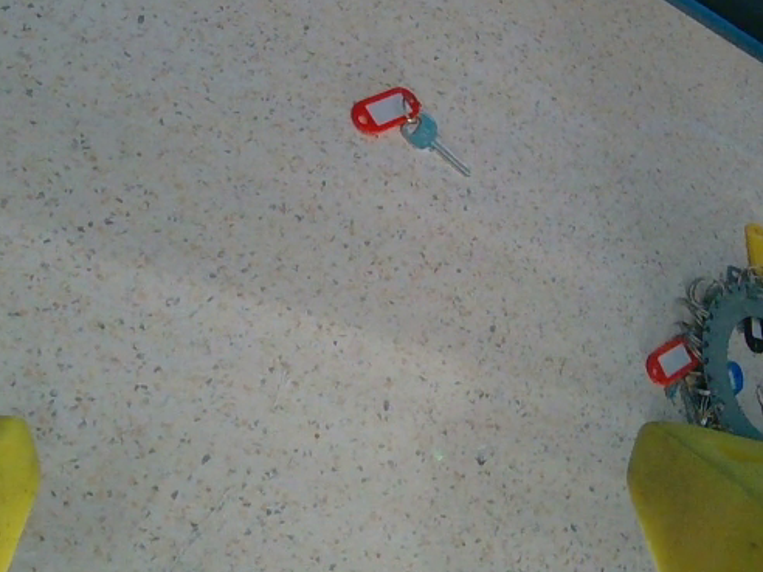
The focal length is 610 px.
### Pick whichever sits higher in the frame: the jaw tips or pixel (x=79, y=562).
the jaw tips

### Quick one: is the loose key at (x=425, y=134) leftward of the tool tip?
no

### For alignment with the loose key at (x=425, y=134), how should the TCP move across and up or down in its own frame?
right by 5.6 cm, then down by 4.3 cm

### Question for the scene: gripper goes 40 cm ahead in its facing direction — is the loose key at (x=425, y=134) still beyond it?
no

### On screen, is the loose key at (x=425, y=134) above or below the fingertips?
above

